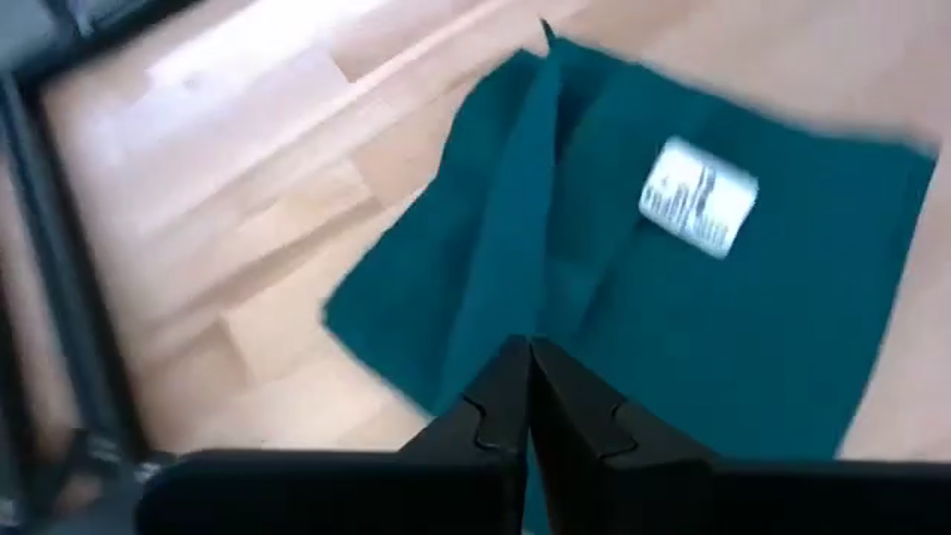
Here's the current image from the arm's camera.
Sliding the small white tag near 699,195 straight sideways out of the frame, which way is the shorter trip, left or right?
right
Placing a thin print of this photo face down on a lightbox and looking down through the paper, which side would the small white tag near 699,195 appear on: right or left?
left
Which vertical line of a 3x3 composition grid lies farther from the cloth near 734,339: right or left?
left
